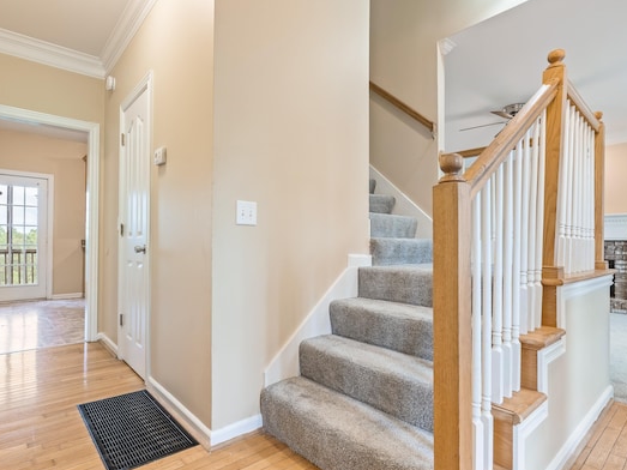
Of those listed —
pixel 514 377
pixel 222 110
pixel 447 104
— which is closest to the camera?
pixel 514 377

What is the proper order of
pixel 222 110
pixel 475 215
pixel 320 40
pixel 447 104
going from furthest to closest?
pixel 447 104 > pixel 320 40 > pixel 222 110 > pixel 475 215

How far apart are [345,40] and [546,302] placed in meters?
1.97

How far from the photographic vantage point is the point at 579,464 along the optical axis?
5.79ft

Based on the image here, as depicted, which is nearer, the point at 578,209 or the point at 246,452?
the point at 246,452

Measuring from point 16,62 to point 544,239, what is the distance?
421 cm

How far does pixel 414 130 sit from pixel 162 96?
7.30 feet

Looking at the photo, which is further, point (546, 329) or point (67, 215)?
point (67, 215)

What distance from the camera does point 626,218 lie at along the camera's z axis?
20.0 feet

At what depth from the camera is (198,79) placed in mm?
1860

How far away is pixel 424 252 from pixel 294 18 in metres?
1.87

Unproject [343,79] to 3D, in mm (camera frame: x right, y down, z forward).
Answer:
(193, -1039, 2421)

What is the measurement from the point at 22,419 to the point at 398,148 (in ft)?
11.4

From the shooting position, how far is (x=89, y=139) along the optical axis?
3409 mm

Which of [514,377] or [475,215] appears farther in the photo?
[514,377]

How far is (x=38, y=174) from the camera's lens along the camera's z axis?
5.61 metres

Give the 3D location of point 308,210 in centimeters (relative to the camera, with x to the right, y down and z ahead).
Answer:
(-3, -15, 214)

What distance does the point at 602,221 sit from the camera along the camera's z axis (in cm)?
248

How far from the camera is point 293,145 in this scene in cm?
208

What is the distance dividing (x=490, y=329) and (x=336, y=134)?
4.96ft

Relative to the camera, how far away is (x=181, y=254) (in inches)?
78.8

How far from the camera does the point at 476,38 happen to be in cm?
337

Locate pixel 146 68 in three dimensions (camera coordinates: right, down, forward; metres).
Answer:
(-1.21, -1.20, 2.52)
